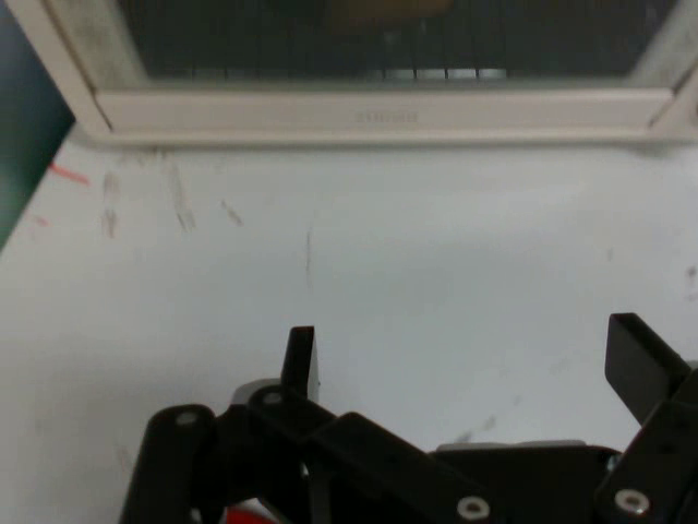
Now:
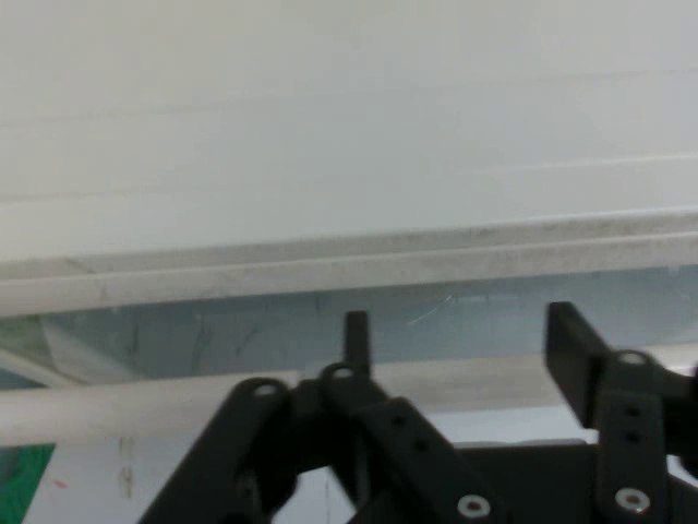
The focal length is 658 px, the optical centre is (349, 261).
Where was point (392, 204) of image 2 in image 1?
out of view
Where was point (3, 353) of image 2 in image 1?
out of view
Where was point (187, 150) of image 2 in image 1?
out of view
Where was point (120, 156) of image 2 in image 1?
out of view
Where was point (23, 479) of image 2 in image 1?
[4, 216]
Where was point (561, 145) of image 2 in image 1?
out of view
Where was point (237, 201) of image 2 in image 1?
out of view
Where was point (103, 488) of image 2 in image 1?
[86, 227]
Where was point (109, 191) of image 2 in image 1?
out of view
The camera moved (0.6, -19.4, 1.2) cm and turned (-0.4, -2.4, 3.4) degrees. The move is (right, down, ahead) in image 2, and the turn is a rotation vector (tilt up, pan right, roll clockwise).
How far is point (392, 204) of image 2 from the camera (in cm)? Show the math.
In image 1: out of view, so can't triangulate
Depth by eye: about 22.5 cm
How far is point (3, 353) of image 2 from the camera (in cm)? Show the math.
In image 1: out of view, so can't triangulate
Depth by eye: about 34.7 cm
